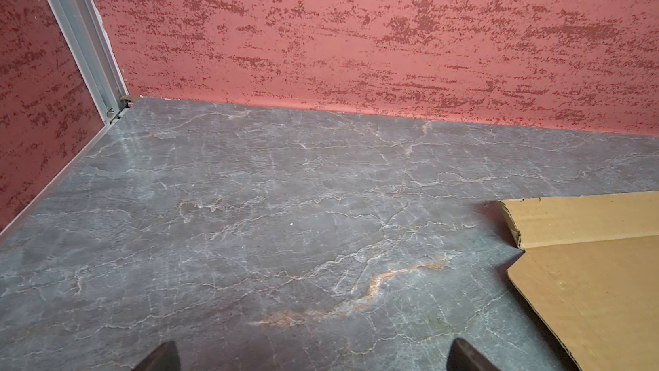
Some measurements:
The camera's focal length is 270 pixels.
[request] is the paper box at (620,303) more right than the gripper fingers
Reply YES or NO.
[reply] YES
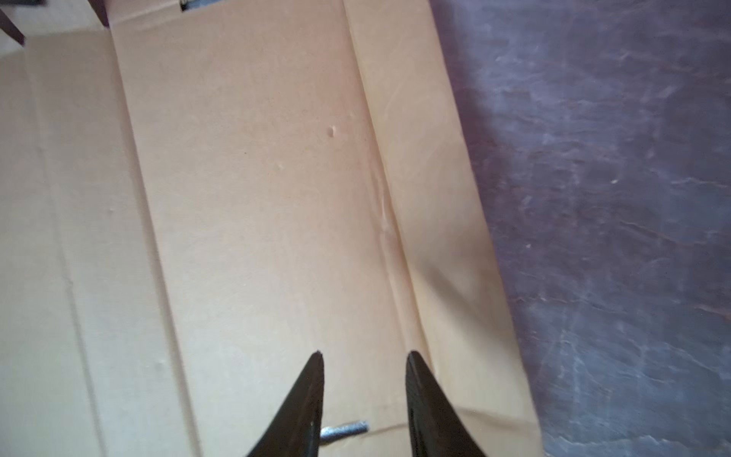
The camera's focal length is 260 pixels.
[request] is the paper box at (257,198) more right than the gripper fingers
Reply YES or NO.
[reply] NO
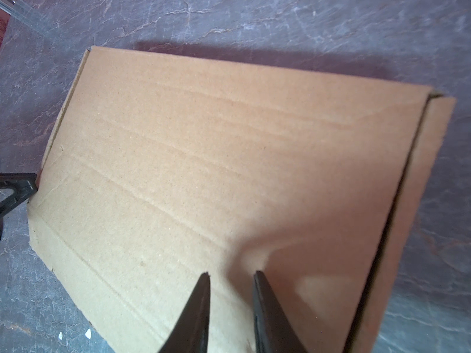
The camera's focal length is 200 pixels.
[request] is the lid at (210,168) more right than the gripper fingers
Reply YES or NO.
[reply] NO
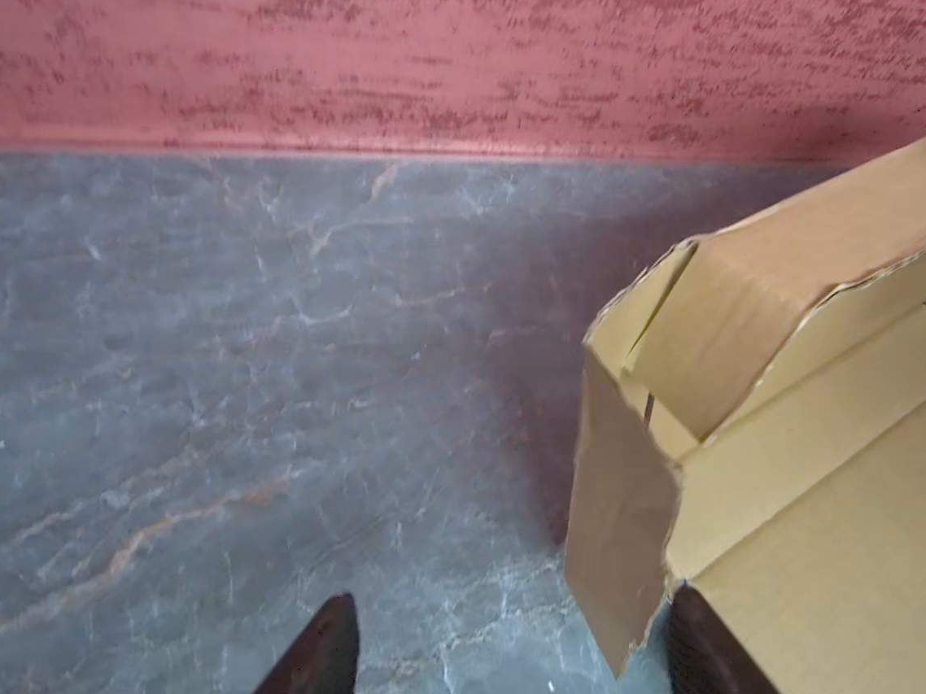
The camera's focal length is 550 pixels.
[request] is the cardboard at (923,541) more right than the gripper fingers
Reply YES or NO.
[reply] YES
